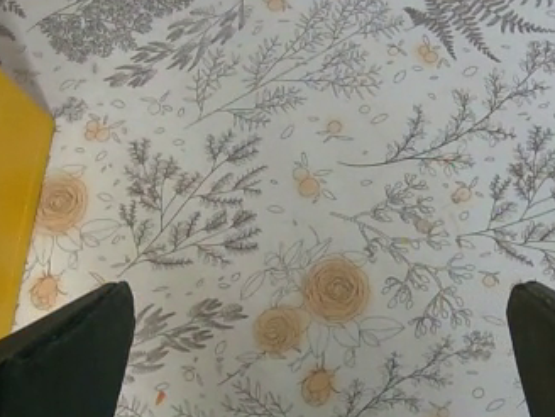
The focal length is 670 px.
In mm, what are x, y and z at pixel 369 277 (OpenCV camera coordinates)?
(55, 40, 387)

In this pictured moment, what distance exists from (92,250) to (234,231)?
0.287 feet

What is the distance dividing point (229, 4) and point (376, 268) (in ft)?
0.670

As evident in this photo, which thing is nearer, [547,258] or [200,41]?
[547,258]

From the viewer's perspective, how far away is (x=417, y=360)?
37.1cm

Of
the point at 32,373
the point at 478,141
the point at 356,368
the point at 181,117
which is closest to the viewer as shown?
the point at 32,373

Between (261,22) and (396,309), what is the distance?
20.8 centimetres

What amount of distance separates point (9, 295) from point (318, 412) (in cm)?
19.3

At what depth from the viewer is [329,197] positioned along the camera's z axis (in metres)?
0.404

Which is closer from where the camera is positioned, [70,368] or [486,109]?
[70,368]

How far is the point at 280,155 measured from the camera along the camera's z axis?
0.415m

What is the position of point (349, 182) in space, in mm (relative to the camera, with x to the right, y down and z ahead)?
(44, -16, 405)

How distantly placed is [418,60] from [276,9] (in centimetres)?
10.1

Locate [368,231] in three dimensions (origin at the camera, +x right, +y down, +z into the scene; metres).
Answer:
(0.055, 0.014, 0.395)

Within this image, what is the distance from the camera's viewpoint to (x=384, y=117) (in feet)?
1.360

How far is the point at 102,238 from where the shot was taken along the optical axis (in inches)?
16.25

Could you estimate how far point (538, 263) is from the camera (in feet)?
1.241

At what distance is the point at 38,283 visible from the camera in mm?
409

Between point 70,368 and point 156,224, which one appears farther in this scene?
point 156,224

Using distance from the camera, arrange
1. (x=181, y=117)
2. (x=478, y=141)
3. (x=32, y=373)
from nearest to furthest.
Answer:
(x=32, y=373)
(x=478, y=141)
(x=181, y=117)

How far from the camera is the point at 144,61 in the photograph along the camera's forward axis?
44.4 centimetres

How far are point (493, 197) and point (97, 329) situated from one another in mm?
312

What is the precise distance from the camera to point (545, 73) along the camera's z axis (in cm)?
41.1
